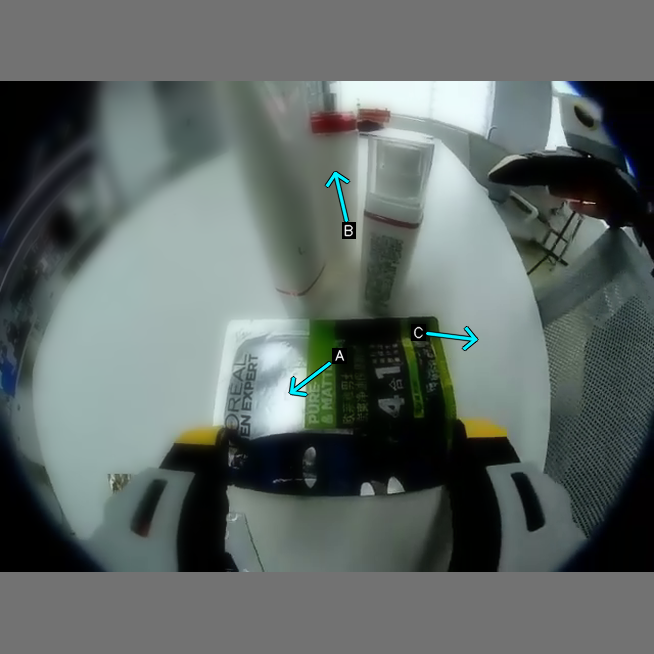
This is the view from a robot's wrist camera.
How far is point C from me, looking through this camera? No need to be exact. 145mm.
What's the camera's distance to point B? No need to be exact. 105mm.
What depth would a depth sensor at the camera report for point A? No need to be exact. 127mm.
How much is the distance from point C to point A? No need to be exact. 144mm.
